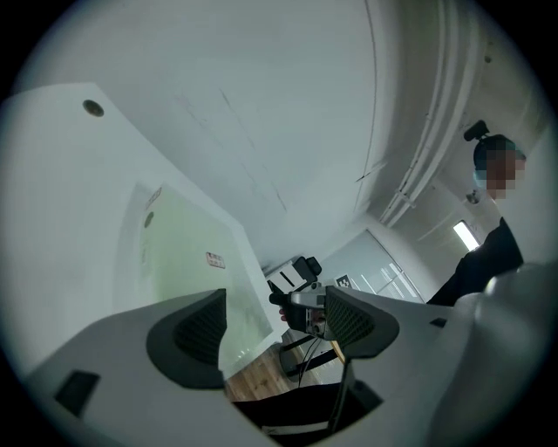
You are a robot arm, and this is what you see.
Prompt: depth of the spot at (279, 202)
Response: 110.4 cm.

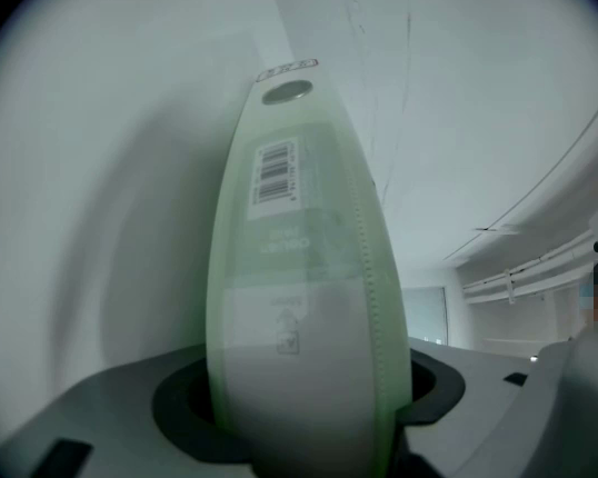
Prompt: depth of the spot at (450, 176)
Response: 64.6 cm.

